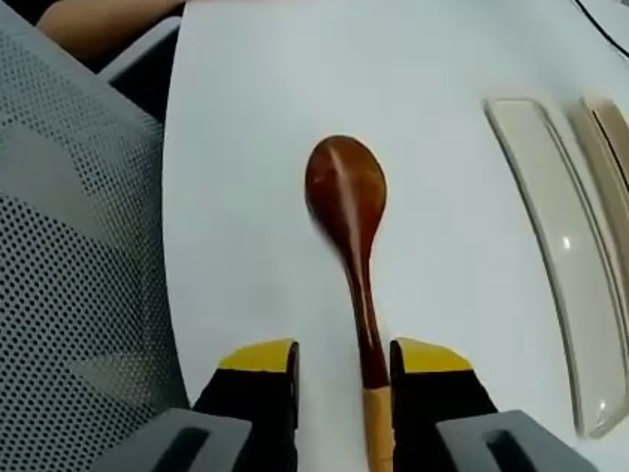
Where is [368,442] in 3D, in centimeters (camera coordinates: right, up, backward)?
(2.2, -9.4, -11.9)

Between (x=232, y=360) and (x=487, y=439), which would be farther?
(x=232, y=360)

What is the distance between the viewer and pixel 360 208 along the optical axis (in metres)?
0.149

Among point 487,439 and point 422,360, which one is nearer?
point 487,439

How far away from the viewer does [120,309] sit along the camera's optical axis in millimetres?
144

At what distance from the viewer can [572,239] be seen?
14.6cm

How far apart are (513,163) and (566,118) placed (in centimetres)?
9.0

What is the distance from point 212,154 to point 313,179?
0.213 feet

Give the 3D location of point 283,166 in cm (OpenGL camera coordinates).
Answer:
(-1.7, 3.8, -17.1)

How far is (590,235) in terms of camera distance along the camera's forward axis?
0.479ft

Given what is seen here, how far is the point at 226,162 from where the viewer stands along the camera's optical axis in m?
0.173

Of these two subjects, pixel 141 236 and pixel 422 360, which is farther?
pixel 141 236

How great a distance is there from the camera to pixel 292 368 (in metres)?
0.093

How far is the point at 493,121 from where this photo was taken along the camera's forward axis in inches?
6.99

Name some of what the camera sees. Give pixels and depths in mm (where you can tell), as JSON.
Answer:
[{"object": "spoon", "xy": [351, 244], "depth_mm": 146}, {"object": "mesh chair", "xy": [8, 256]}, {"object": "case", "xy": [628, 248]}, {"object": "white table", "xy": [441, 47], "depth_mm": 206}, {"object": "cream lid", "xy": [561, 263], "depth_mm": 142}]

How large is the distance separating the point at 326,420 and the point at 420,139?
0.525 ft

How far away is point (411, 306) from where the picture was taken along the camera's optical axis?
0.142m

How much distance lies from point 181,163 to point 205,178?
21 mm
